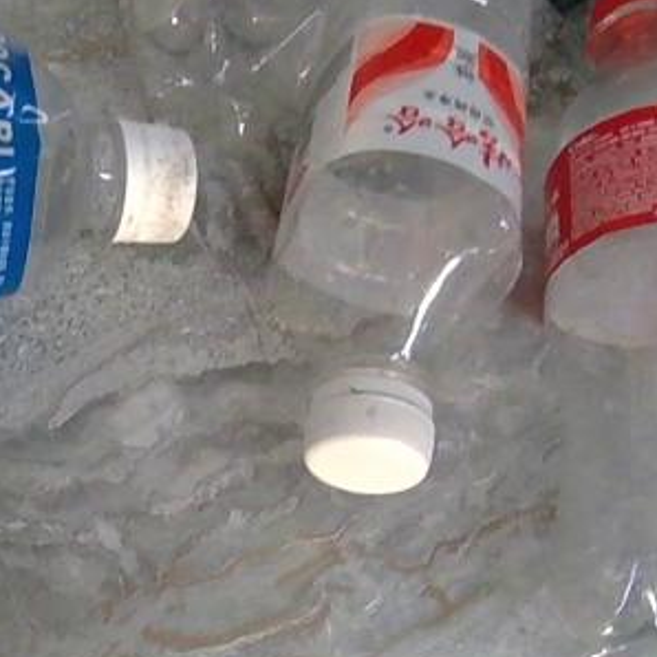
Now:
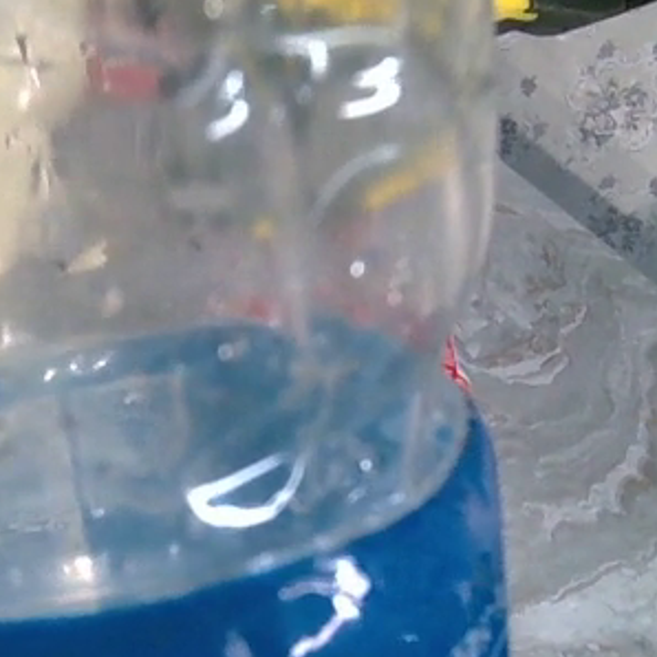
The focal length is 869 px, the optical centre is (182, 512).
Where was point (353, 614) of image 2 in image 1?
moved
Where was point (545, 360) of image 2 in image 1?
out of view
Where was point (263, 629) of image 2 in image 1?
moved
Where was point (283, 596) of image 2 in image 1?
moved
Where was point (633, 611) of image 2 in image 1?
out of view
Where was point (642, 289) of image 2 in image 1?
out of view
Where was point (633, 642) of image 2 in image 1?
out of view
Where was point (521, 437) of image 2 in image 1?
out of view
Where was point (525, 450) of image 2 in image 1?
out of view
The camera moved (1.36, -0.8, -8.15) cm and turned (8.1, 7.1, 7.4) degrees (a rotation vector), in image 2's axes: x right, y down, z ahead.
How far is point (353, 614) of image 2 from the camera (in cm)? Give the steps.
In image 1: it moved, so can't triangulate
Depth ≈ 3.6 cm
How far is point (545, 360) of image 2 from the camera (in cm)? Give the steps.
In image 1: out of view, so can't triangulate
Depth ≈ 48.1 cm
